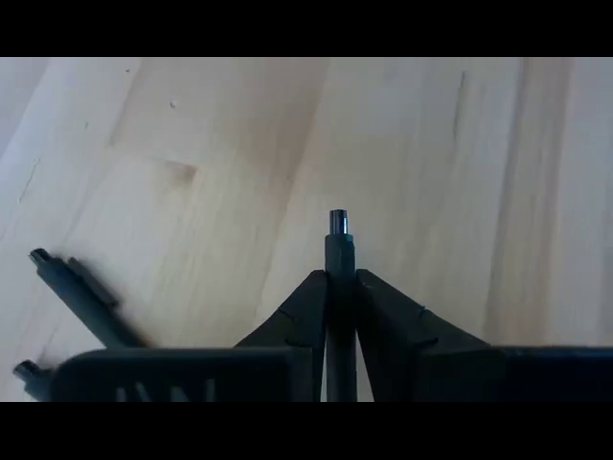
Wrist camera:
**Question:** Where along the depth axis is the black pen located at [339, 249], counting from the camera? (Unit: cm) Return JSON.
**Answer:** {"result_cm": 10.8}

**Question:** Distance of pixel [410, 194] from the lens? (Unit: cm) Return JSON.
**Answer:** {"result_cm": 15.3}

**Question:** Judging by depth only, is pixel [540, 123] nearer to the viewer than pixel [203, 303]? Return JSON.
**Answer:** {"result": false}

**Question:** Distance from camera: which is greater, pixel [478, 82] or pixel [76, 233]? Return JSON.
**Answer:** {"result": "pixel [478, 82]"}

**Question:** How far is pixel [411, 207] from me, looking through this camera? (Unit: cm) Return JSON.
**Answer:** {"result_cm": 15.1}

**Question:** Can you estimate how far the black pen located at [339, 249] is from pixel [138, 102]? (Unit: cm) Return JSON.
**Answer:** {"result_cm": 13.6}

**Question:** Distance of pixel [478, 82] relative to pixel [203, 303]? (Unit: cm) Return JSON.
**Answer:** {"result_cm": 18.3}

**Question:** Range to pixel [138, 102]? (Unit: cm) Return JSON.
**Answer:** {"result_cm": 16.2}

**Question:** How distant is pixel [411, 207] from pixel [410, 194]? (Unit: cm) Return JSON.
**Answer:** {"result_cm": 0.7}

